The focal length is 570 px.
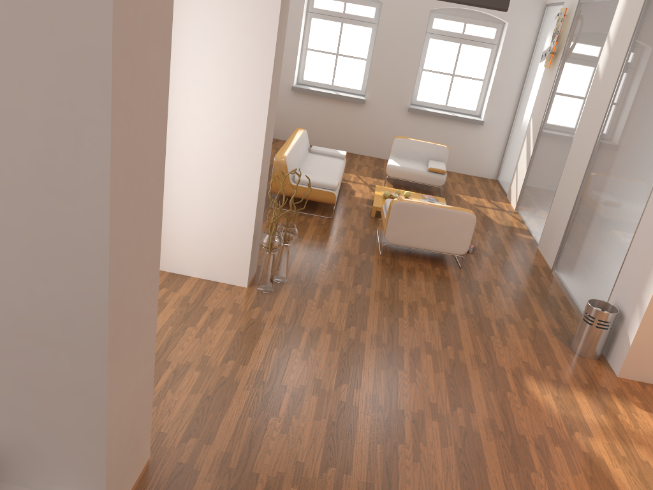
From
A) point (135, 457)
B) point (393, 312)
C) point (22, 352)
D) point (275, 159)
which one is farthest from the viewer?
point (275, 159)

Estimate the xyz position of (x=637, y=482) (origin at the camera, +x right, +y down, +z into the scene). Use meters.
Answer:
(1.91, 1.46, 3.47)

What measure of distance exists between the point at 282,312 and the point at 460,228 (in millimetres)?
2302

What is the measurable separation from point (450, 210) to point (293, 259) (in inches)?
67.1

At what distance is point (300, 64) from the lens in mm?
10323

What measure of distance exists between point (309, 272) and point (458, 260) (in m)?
1.88

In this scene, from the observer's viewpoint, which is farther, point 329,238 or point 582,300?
point 329,238

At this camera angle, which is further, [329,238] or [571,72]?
[571,72]

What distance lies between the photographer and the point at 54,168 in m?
1.94

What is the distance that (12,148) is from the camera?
193 centimetres

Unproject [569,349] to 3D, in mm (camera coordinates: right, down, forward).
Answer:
(2091, 904, 4873)

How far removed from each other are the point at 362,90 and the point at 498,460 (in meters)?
8.04

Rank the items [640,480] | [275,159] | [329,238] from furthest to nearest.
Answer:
1. [275,159]
2. [329,238]
3. [640,480]

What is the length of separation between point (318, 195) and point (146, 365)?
14.4 feet

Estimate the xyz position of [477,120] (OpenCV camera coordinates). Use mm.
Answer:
(2638, -2181, 9894)

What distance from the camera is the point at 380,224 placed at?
7.08 meters

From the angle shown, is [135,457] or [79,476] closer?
[79,476]

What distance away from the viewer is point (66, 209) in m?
1.99

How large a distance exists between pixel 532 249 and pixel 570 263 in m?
1.06

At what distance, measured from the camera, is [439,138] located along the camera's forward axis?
10.2m

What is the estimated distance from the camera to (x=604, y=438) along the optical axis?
3822 millimetres

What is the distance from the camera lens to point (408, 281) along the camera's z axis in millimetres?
5632

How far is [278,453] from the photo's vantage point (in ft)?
10.5
